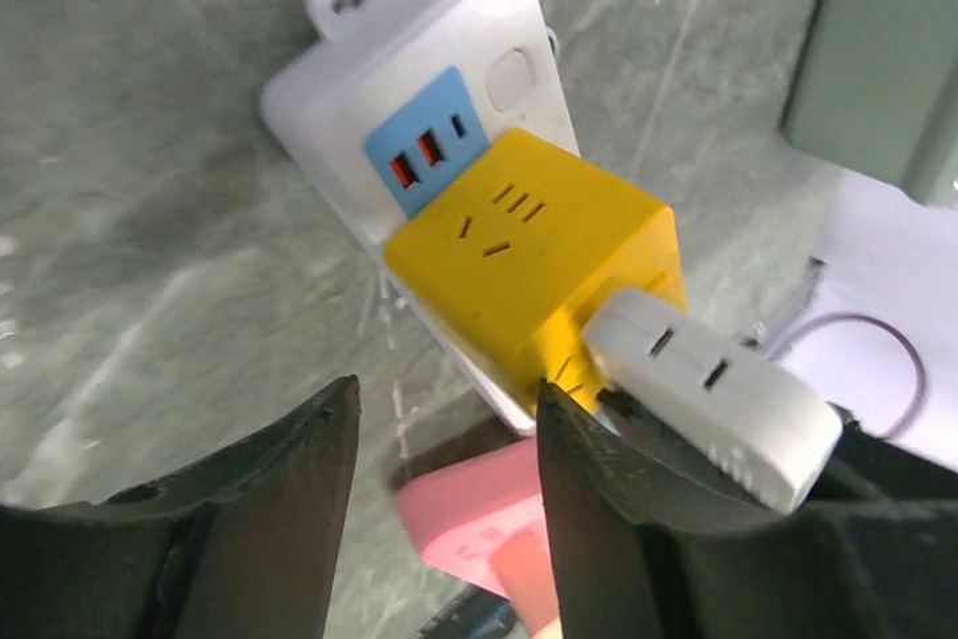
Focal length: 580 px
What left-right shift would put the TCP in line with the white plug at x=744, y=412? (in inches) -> 2.3 inches to the right, more or less.
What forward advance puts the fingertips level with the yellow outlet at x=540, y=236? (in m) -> 0.027 meters ahead.
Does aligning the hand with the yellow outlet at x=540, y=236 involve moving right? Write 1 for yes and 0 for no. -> 1
